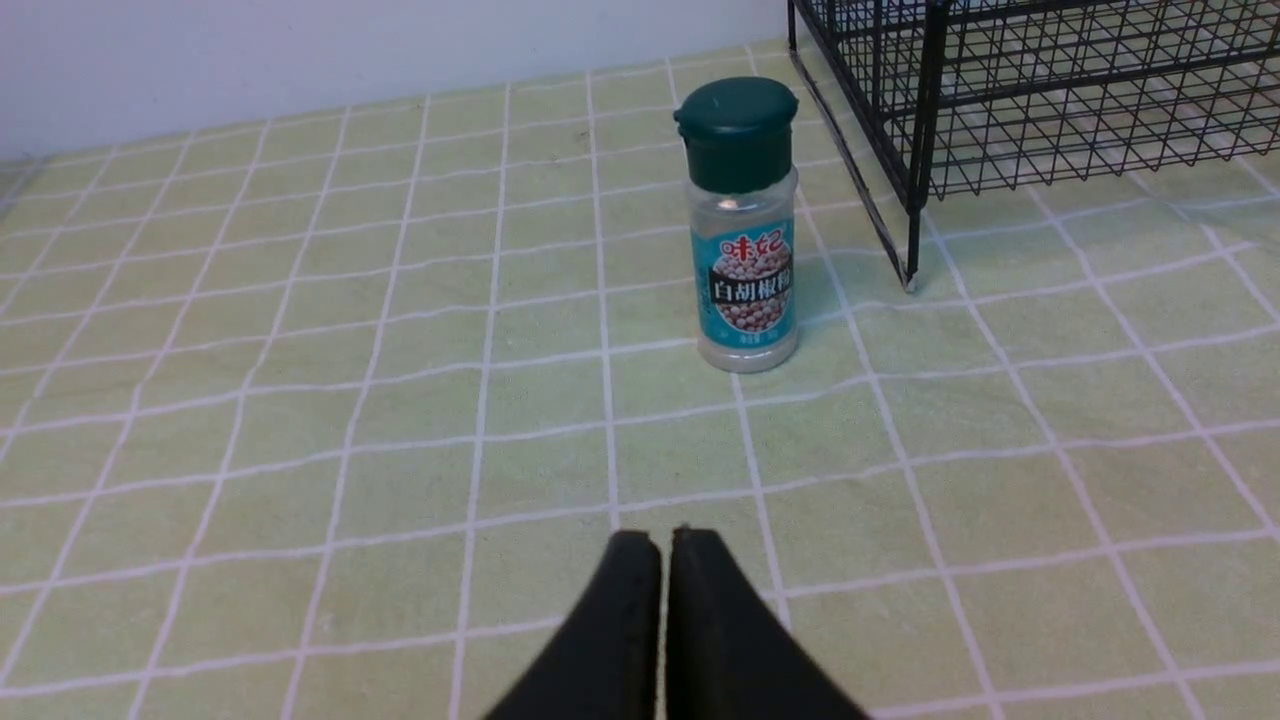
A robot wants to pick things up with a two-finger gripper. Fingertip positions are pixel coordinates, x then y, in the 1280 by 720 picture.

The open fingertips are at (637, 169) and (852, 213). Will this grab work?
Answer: Yes

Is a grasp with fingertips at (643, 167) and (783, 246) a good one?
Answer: Yes

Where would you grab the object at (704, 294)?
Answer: [[652, 192], [829, 179]]

